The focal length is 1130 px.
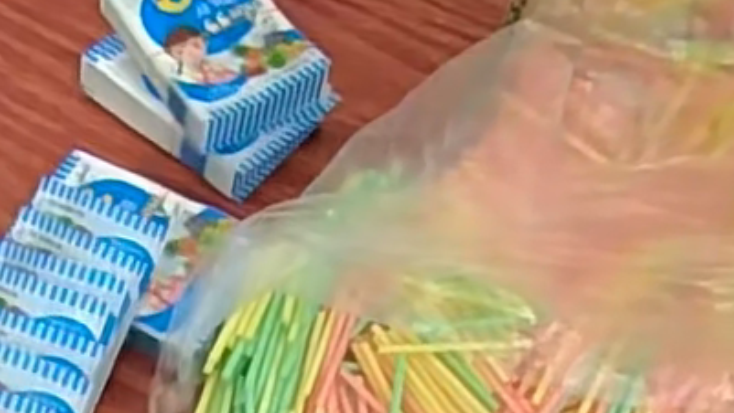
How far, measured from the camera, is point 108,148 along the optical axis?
540 mm

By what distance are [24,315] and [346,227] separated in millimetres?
141

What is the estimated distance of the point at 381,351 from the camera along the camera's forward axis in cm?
48.3

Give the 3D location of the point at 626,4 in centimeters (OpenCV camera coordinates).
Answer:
(10.5, -8.2, 49.1)

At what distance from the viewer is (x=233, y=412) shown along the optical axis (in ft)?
1.540

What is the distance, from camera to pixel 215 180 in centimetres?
54.4

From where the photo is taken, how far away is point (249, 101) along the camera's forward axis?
53.1cm

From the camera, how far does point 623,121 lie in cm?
50.0

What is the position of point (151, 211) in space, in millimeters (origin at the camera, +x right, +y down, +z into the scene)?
(-98, 2, 507)

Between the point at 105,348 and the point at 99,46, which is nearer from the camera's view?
the point at 105,348

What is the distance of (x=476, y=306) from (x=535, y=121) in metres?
0.078

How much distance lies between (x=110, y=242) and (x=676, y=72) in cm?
24.6

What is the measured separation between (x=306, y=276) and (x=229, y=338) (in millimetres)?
43

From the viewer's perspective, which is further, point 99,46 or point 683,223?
point 99,46

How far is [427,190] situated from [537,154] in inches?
1.81

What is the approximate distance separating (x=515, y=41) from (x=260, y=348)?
0.162 meters

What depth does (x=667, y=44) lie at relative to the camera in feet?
1.617

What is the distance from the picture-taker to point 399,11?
0.642m

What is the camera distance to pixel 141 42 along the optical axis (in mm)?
543

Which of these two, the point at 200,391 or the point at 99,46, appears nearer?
the point at 200,391

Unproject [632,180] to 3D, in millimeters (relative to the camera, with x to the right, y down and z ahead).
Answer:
(104, -10, 474)
